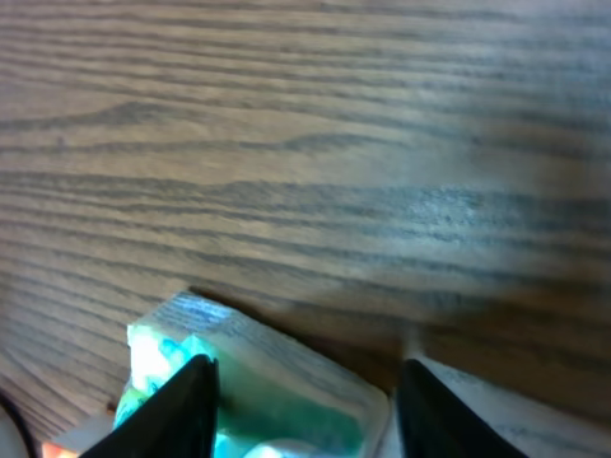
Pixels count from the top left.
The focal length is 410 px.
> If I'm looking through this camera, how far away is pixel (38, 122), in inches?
6.4 in
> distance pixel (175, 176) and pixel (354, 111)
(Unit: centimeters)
6.4 cm
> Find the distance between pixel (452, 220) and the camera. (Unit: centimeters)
9.7 cm
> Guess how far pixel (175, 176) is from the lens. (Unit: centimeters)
13.5 cm
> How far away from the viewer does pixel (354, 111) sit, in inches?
4.1 in
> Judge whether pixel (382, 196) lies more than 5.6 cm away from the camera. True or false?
True
